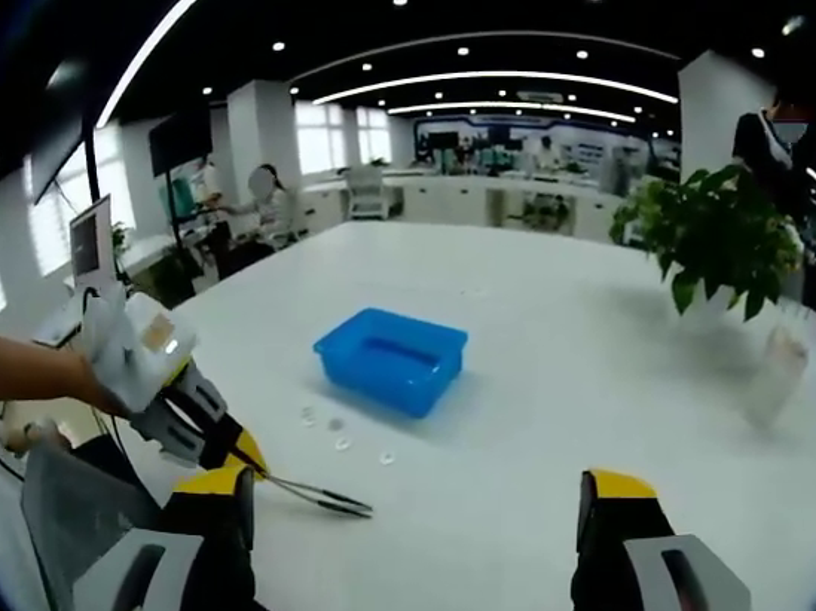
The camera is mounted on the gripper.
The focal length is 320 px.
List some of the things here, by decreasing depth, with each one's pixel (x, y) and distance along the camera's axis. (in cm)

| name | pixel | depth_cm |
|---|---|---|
| black monitor | [437, 140] | 481.8 |
| black monitor | [498, 136] | 464.6 |
| white office chair | [364, 183] | 287.8 |
| black monitor | [185, 137] | 121.5 |
| blue plastic tray | [402, 363] | 42.7 |

